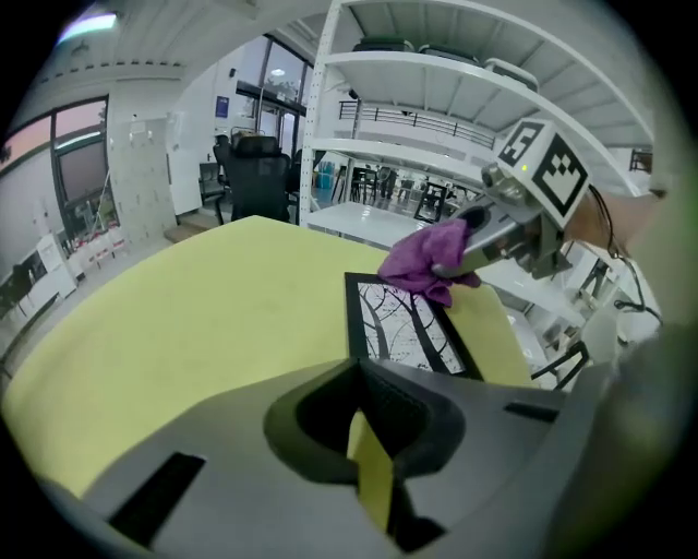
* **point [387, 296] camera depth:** 0.19 m
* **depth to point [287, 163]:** 1.15 m
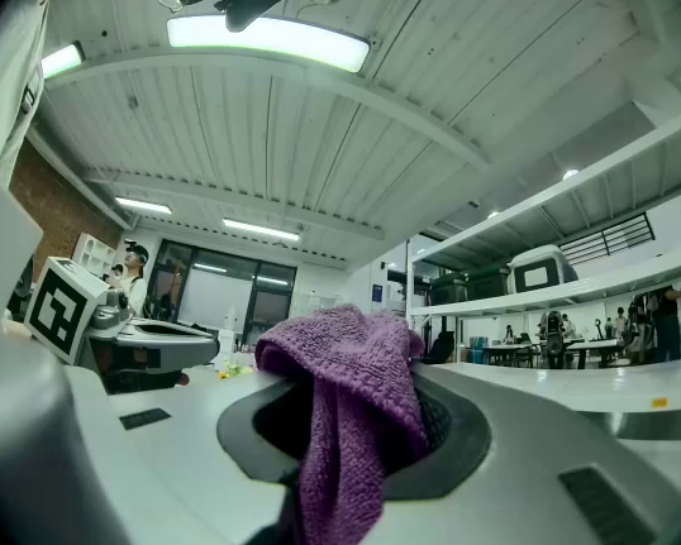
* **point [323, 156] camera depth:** 1.80 m
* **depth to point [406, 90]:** 1.02 m
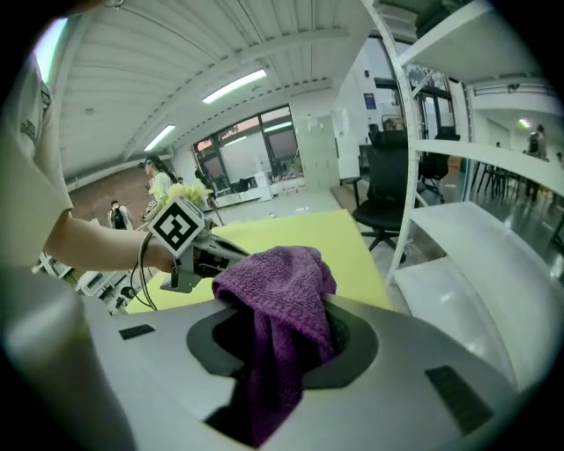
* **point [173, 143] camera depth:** 3.46 m
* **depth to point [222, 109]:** 2.80 m
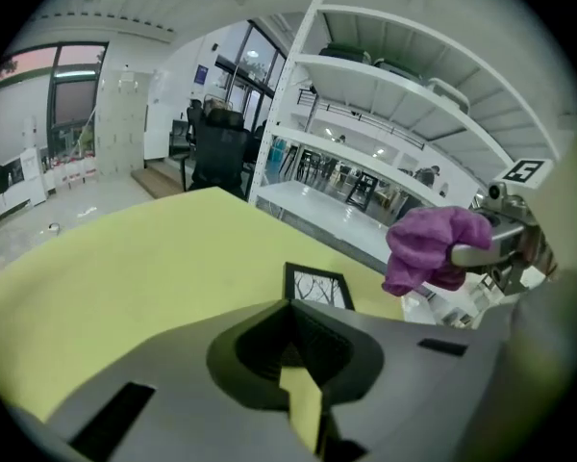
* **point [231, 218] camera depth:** 0.33 m
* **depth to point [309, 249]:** 0.32 m
